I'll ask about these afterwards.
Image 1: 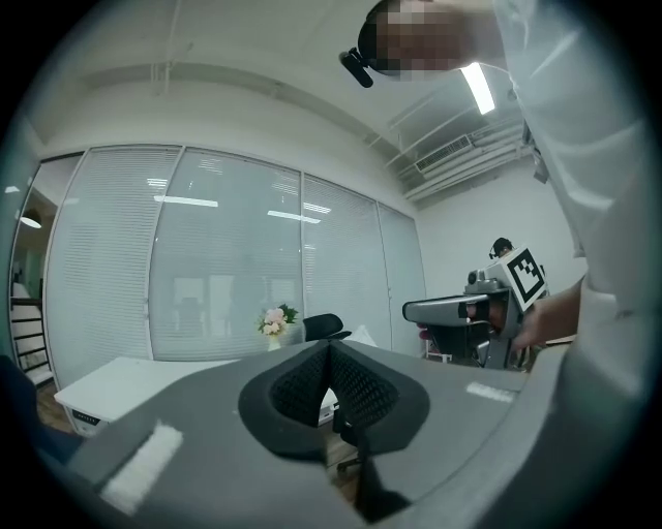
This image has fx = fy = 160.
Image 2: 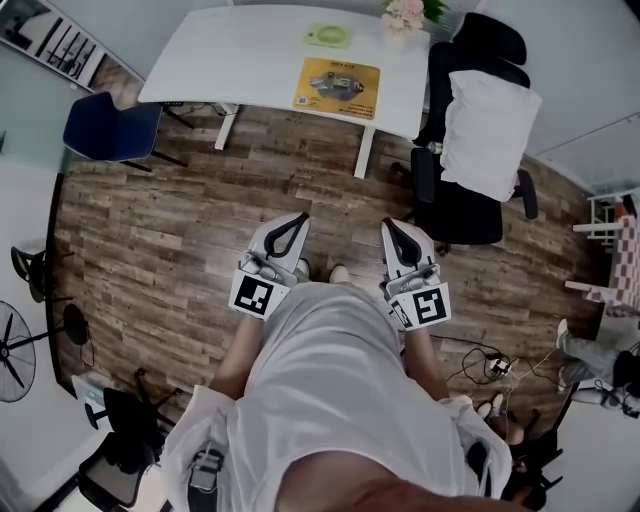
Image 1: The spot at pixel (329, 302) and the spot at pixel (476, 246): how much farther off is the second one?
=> 1.9 feet farther.
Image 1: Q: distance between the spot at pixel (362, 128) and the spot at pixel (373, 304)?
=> approx 8.3 feet
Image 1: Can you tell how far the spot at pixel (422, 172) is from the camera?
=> It's 6.5 feet away.
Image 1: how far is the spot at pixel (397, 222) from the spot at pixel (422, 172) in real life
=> About 3.0 feet.
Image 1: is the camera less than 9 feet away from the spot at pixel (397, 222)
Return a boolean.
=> true
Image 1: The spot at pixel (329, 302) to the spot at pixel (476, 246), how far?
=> It's about 7.7 feet.
